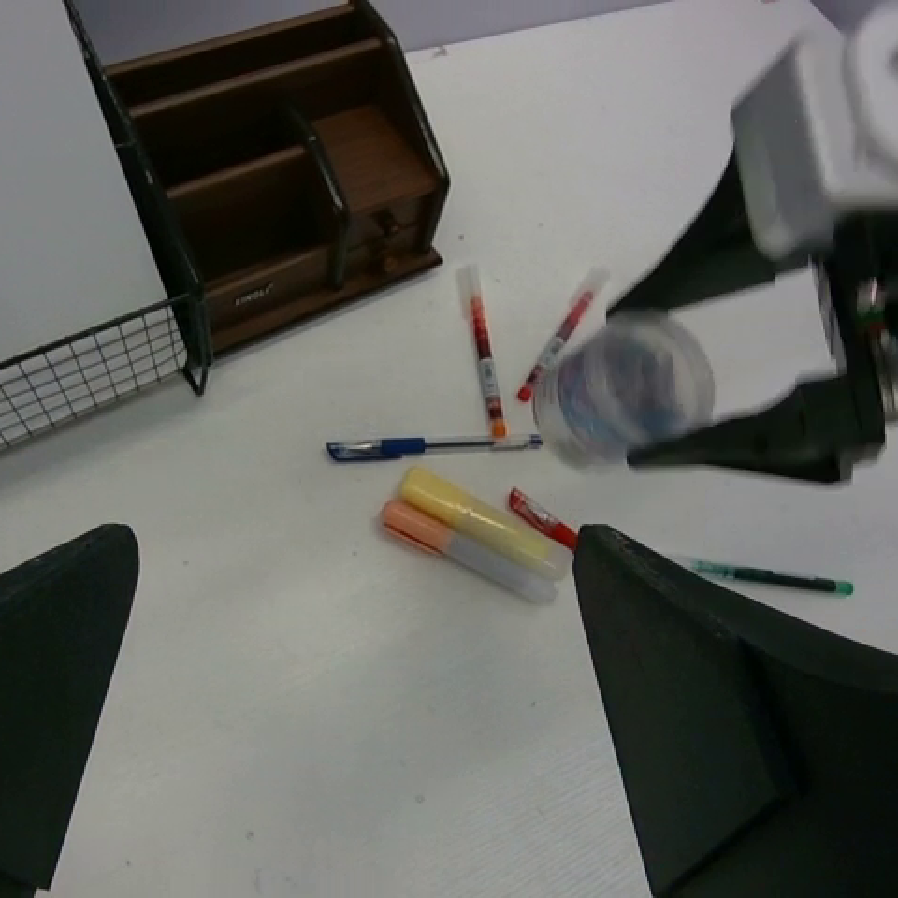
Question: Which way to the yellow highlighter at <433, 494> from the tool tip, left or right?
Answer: right

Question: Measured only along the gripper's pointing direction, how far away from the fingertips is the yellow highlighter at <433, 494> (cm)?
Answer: 19.1 centimeters

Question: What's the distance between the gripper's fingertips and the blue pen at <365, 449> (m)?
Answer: 0.330 meters

